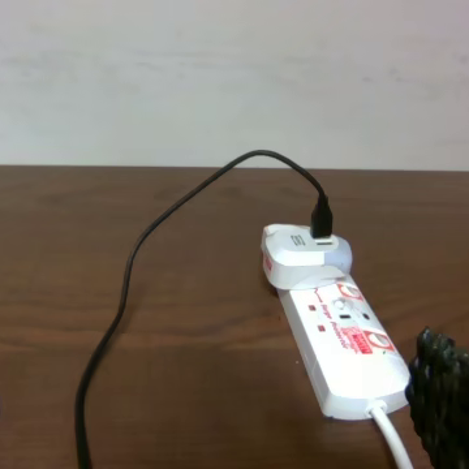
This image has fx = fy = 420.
approach-axis distance from the fingertips to the socket seen at <344, 341> (cm): 16.7
the socket seen at <344, 341> left or right of hand: right
